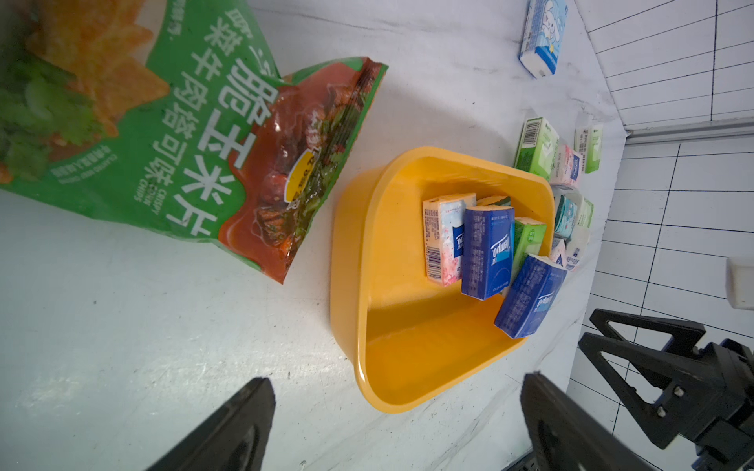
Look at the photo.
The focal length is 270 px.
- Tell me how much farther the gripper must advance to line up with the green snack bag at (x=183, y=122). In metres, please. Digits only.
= 0.043
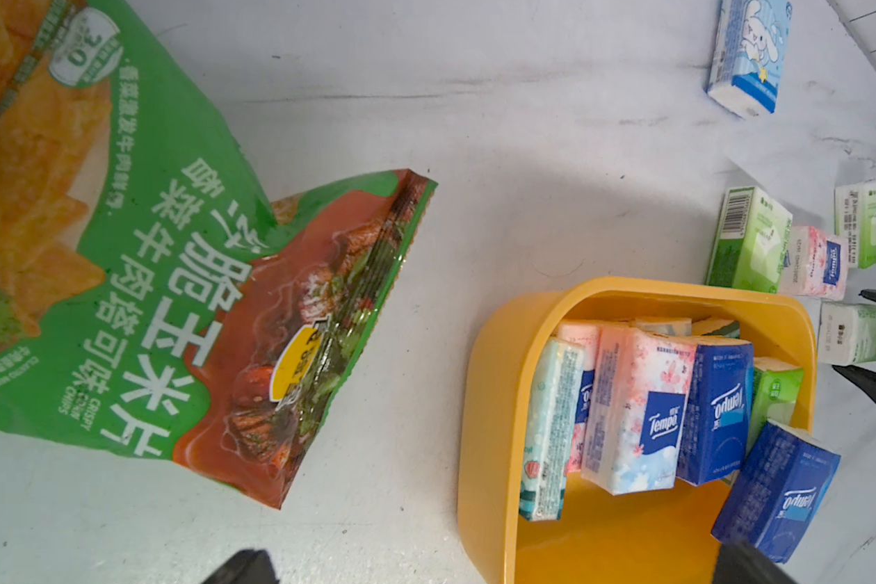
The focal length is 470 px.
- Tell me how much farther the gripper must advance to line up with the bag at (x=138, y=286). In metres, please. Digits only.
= 0.048
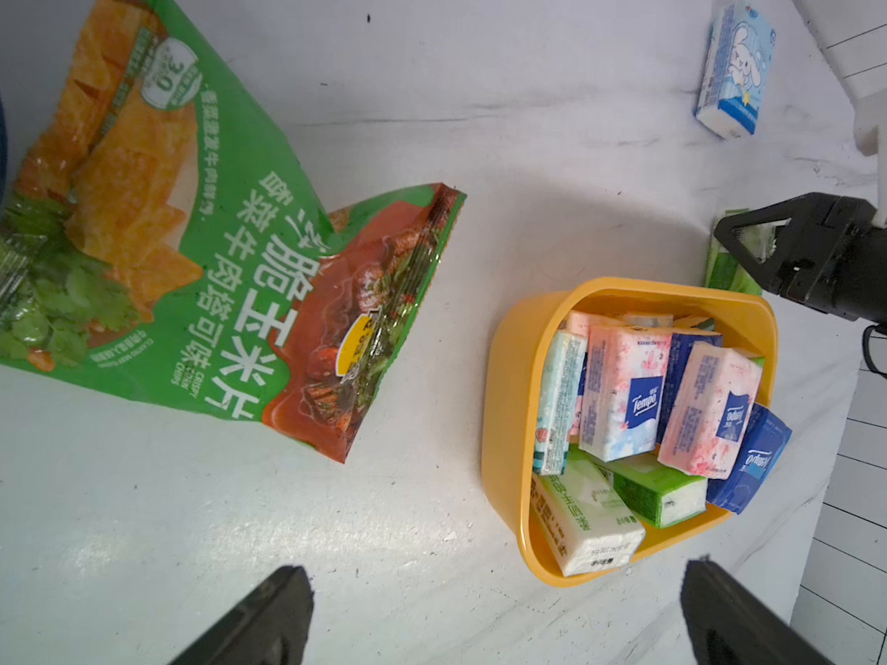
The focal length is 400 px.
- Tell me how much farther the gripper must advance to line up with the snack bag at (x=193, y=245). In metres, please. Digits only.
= 0.063
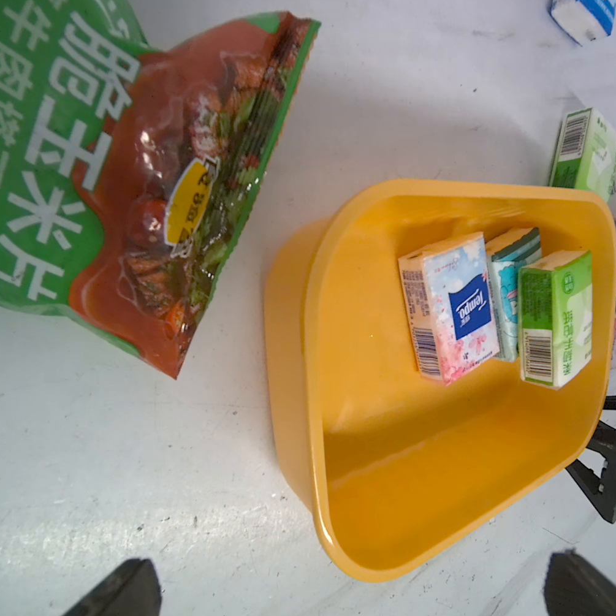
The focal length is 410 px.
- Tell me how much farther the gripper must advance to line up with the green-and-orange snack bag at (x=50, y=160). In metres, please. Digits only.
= 0.051
